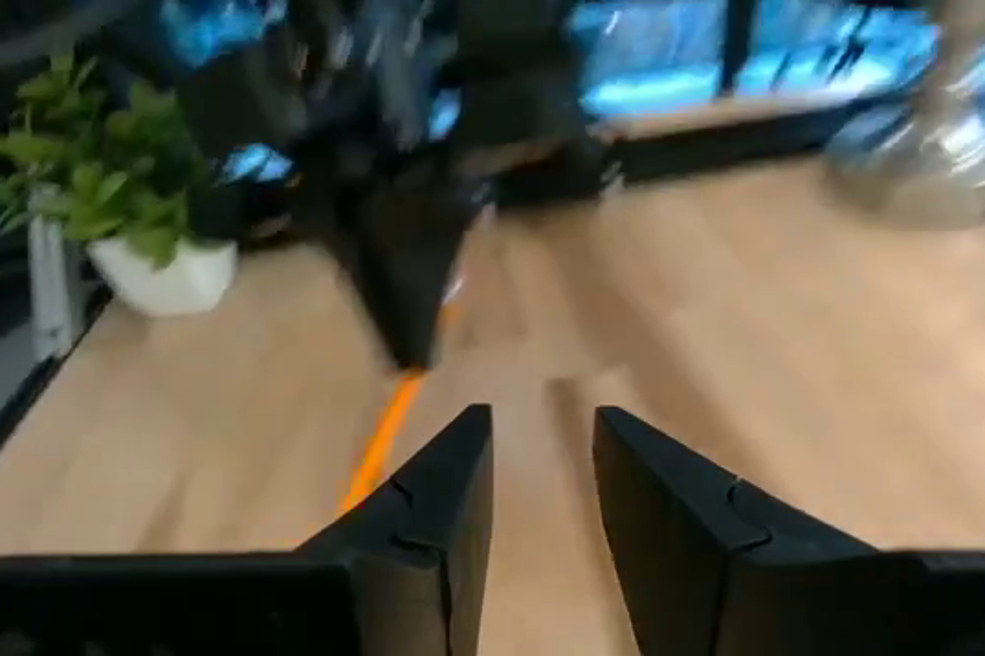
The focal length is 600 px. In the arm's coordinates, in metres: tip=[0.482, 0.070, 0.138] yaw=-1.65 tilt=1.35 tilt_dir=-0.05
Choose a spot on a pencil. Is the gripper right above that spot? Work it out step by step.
Pencil: pixel (384, 427)
Spot straight below the gripper: below the picture
Error right in the picture ≈ -0.087 m
Error up in the picture ≈ 0.156 m
Picture right, in the arm's axes = (cos(yaw), sin(yaw)) = (cos(-1.65), sin(-1.65)) = (-0.079, -0.997)
Picture up, in the arm's axes = (-sin(yaw), cos(yaw)) = (0.997, -0.079)
Move = error right · picture right + error up · picture up = -0.087 · (-0.079, -0.997) + 0.156 · (0.997, -0.079) = (0.162, 0.074) m
Goal = tip + move = (0.482, 0.070) + (0.162, 0.074) = (0.644, 0.144) m
Distance to move = √(0.162² + 0.074²) = 0.178 m
Lined up (within 0.02 m)? 0.178 ≥ 0.02, so no
